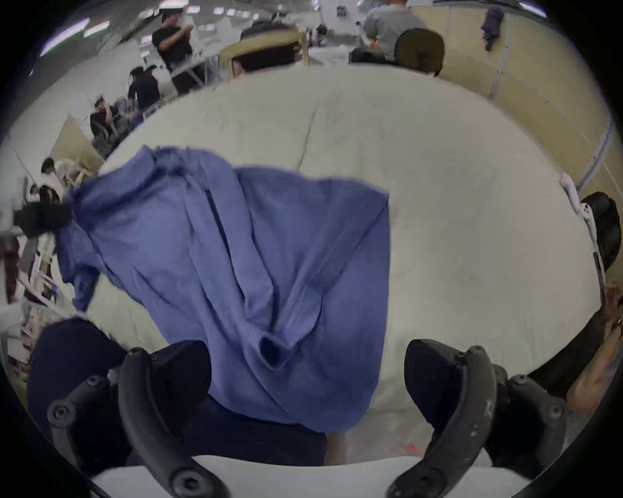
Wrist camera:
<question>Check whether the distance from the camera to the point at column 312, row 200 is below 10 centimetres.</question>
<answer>no</answer>
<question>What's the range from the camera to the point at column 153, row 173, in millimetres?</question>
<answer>231</answer>
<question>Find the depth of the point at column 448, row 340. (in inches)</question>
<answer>4.2</answer>
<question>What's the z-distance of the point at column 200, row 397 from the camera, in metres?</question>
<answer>0.061</answer>
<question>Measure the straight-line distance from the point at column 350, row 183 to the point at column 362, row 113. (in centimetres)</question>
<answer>19.9</answer>
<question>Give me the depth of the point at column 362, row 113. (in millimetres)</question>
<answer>268</answer>
